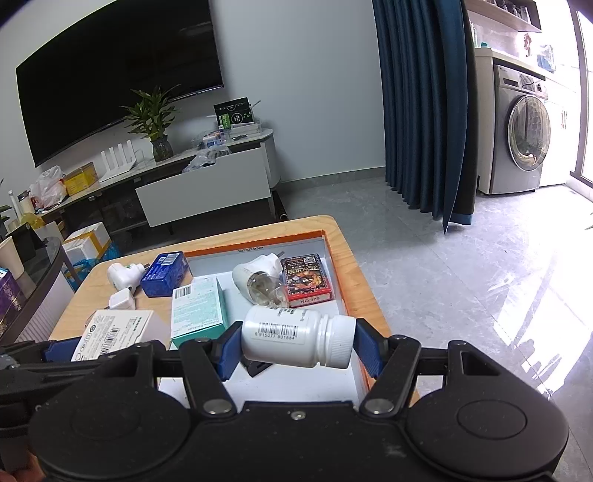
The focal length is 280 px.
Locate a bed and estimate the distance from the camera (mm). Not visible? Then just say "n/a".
n/a
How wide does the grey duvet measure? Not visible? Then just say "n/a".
n/a
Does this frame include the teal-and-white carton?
Yes
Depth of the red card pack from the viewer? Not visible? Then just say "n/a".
Roughly 356 millimeters
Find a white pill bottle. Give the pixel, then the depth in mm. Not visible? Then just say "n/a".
(297,341), 117 millimeters
